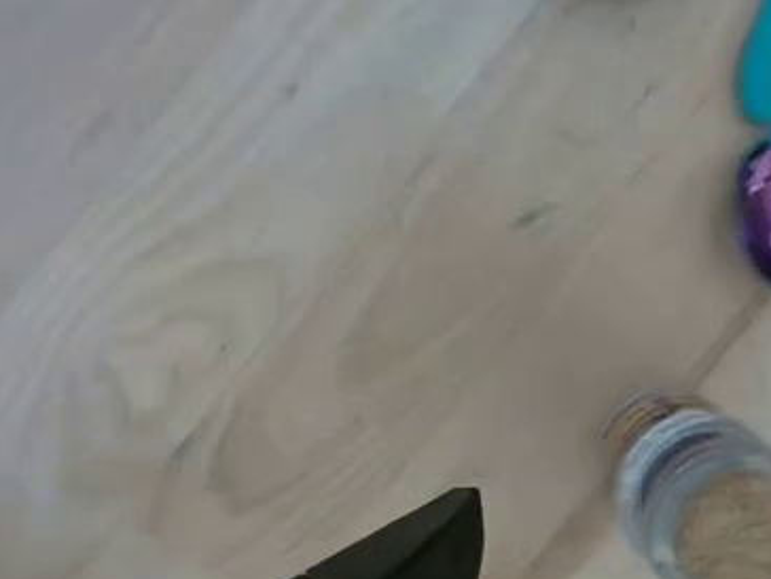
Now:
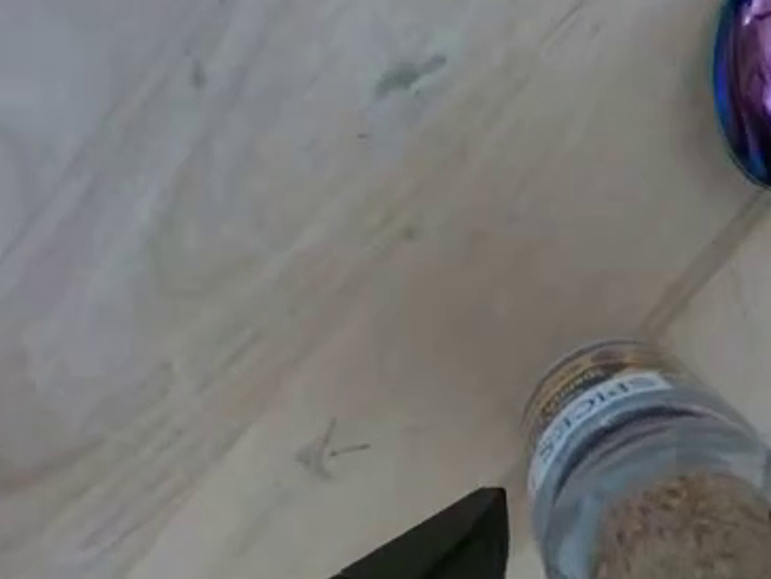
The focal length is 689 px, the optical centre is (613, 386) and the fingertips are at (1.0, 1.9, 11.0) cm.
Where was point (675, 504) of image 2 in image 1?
[728, 491]
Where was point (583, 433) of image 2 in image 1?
[659, 452]
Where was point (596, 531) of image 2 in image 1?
[676, 511]
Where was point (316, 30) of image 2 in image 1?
[475, 189]
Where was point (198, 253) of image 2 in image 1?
[386, 337]
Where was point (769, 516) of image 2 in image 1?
out of view
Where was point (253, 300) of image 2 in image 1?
[420, 370]
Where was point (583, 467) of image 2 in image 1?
[661, 473]
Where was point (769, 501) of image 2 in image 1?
out of view
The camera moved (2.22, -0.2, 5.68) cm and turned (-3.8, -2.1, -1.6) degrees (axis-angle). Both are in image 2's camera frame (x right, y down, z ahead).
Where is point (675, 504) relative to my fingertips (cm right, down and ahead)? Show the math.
In image 1: (728, 491)
Lens distortion: small
Without the rotation = (728, 491) rotated by (3.8, 2.1, 1.6) degrees = (751, 449)
Shift in x = 751 - 675 = 76 px
Pixels from centre = 751 - 613 = 138 px
Depth = (focal length × move right - pixels from centre × move ahead) / shift = (689 × 2.22 - 138 × 5.68) / 76 = (1529.58 - 783.84) / 76 = 745.74 / 76 = 9.8 cm
Right of the camera = (x - centre x) × depth / focal length = (675 - 613) × 9.8 / 689 = 0.9 cm
Down from the camera = (y - centre y) × depth / focal length = (504 - 386) × 9.8 / 689 = 1.7 cm
Offset = (right, down, depth) - fingertips = (0.9, 1.7, 9.8) - (1.0, 1.9, 11.0) = (-0.1, -0.2, -1.2) cm
Would closing now pinch that exact spot? yes
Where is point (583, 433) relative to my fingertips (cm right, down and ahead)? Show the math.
In image 1: (659, 452)
Lens distortion: small
Without the rotation = (659, 452) rotated by (3.8, 2.1, 1.6) degrees = (683, 408)
Shift in x = 683 - 583 = 100 px
Pixels from centre = 683 - 613 = 70 px
Depth = (focal length × move right - pixels from centre × move ahead) / shift = (689 × 2.22 - 70 × 5.68) / 100 = (1529.58 - 397.6) / 100 = 1131.98 / 100 = 11.3 cm
Right of the camera = (x - centre x) × depth / focal length = (583 - 613) × 11.3 / 689 = -0.5 cm
Down from the camera = (y - centre y) × depth / focal length = (433 - 386) × 11.3 / 689 = 0.8 cm
Offset = (right, down, depth) - fingertips = (-0.5, 0.8, 11.3) - (1.0, 1.9, 11.0) = (-1.5, -1.1, 0.3) cm
Would closing now pinch that exact spot? maybe
